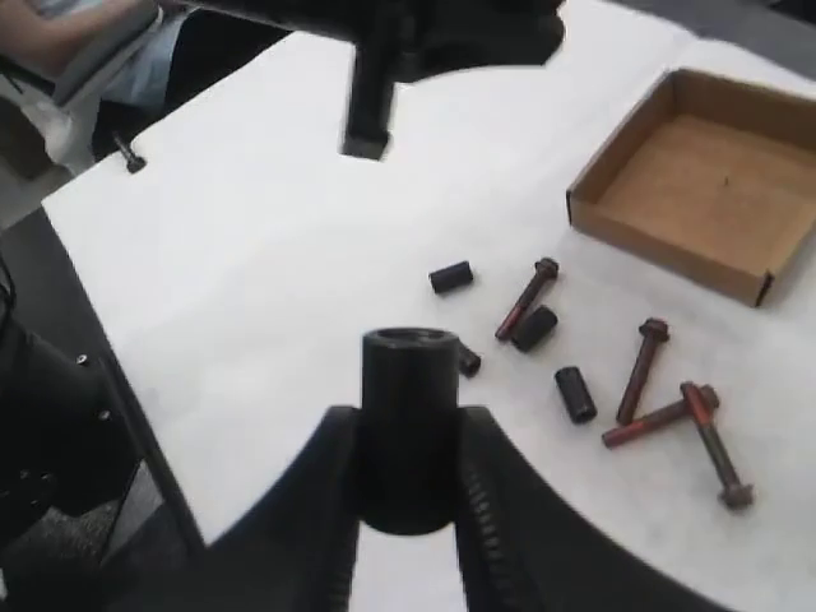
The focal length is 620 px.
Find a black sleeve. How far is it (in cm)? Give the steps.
Location: (408, 384)
Edges: (405, 534), (408, 328)
Size in the image = √((408 - 405)² + (534 - 328)²) = 206 px
Physical size ≈ 3.6 cm
Distance = focal length · physical size / size in the image = 620 · 3.6 / 206 = 10.8 cm
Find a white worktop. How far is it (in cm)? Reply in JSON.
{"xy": [256, 255], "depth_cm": 58.8}
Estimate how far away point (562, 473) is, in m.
0.404
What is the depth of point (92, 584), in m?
0.440
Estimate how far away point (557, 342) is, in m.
0.458
